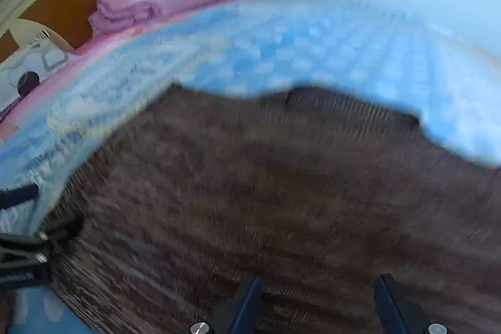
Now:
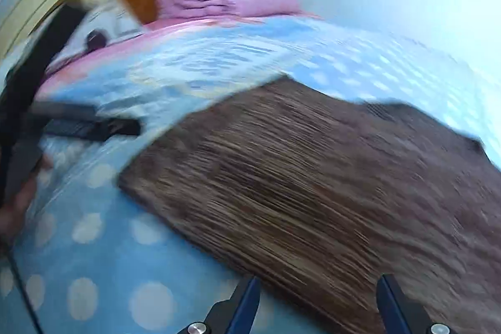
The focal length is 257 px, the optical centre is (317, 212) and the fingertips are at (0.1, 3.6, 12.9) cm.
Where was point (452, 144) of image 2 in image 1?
[375, 126]
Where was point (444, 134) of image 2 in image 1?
[364, 114]
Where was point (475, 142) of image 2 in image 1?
[411, 116]
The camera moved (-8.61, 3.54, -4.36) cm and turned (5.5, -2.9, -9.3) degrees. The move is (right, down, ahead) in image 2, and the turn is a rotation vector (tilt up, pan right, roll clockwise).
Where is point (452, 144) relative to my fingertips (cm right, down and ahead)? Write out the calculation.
Match in image 1: (375, 126)
Lens distortion: too large to triangulate
Depth ≈ 26.6 cm
Right of the camera ≈ 16.0 cm
Down from the camera ≈ -8.0 cm
From the fingertips = (right, down, depth) - fingertips = (16.0, -8.0, 26.6) - (0.1, 3.6, 12.9) = (15.9, -11.6, 13.7) cm
Would closing now pinch that exact spot? no
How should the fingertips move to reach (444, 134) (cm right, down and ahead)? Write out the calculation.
Match in image 1: (364, 114)
Lens distortion: too large to triangulate
Depth ≈ 27.6 cm
Right of the camera ≈ 15.5 cm
Down from the camera ≈ -9.5 cm
From the fingertips = (right, down, depth) - fingertips = (15.5, -9.5, 27.6) - (0.1, 3.6, 12.9) = (15.4, -13.1, 14.7) cm
Would closing now pinch that exact spot? no
